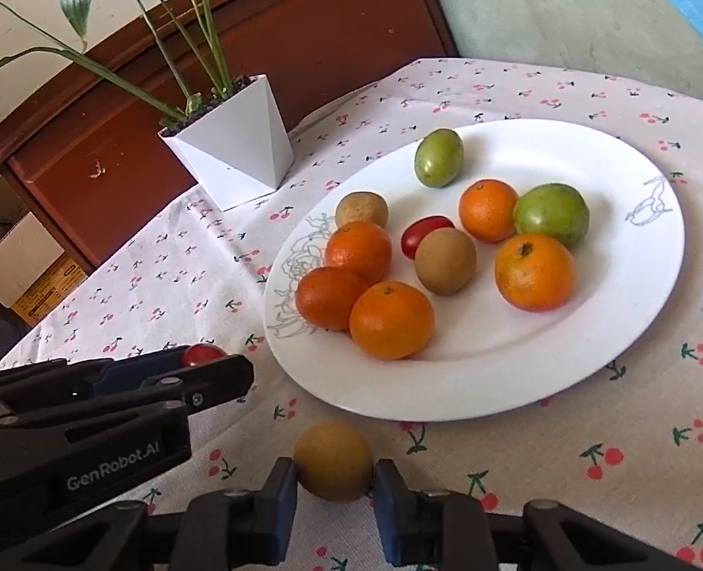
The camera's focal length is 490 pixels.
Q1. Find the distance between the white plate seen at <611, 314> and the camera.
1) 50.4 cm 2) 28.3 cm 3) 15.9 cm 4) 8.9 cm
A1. 3)

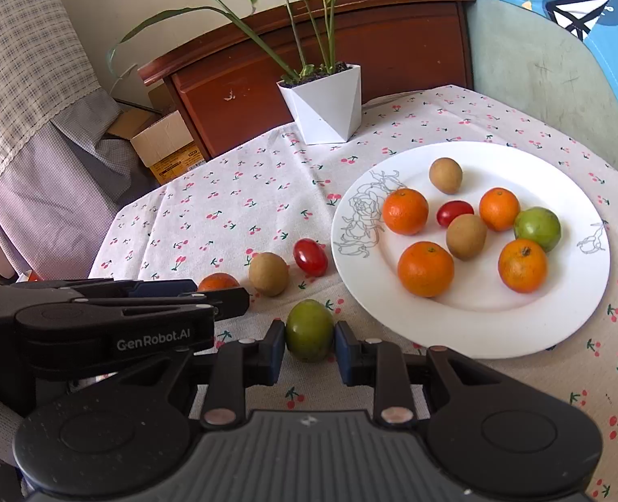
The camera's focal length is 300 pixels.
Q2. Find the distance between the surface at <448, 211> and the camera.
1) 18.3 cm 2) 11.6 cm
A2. 1)

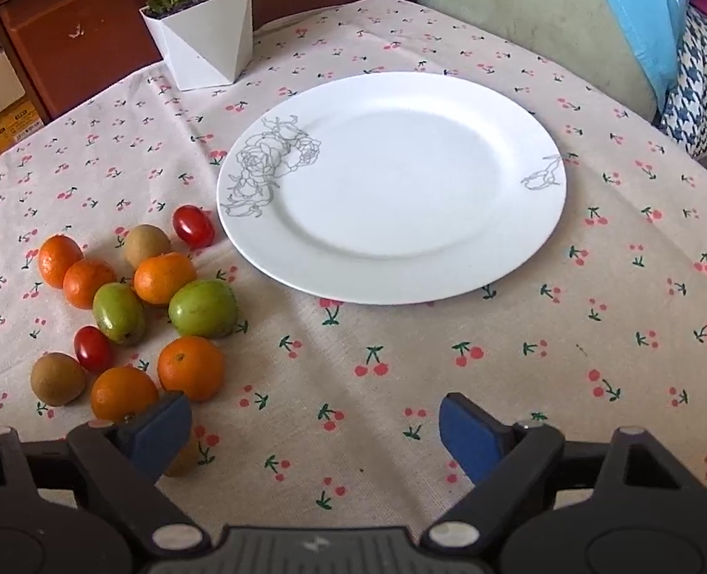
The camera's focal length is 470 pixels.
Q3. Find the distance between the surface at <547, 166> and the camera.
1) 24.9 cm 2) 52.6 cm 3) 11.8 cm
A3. 1)

